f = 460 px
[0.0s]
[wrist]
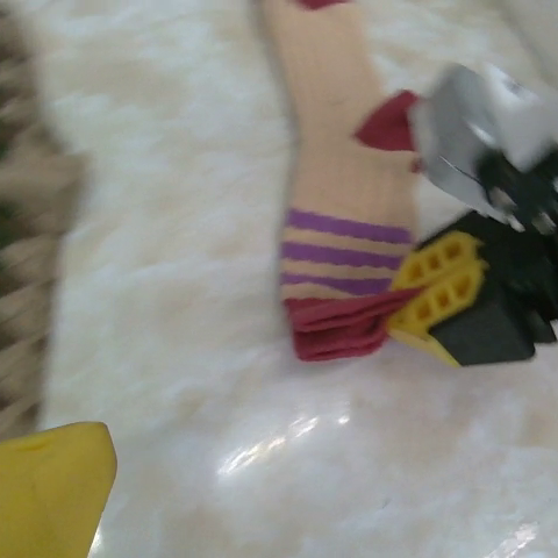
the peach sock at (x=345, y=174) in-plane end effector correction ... right: 0.3 cm, up: 0.3 cm
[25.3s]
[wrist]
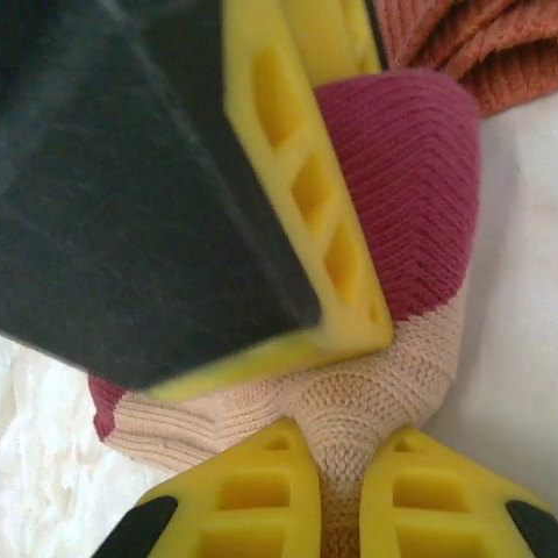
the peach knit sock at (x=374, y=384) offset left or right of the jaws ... right: 0.6 cm
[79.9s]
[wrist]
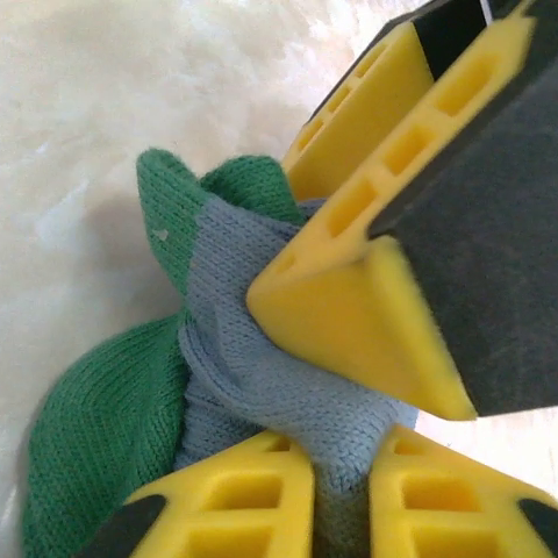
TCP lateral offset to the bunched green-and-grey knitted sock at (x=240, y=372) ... left: 1.9 cm
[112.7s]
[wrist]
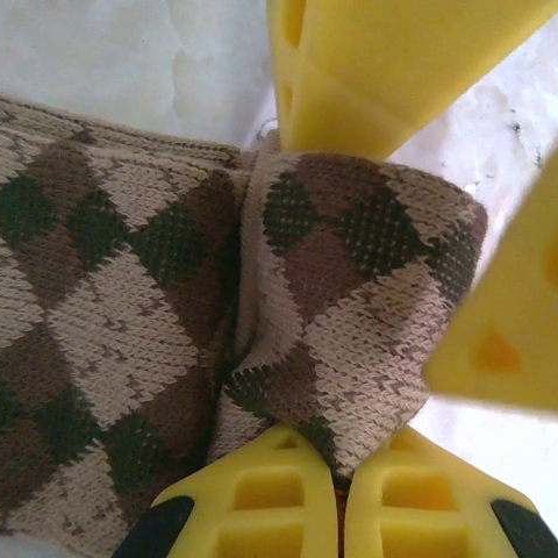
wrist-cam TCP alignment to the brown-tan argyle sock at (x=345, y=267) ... right: 0.1 cm, up: 4.1 cm
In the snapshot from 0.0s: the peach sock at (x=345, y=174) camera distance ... 30.3 cm
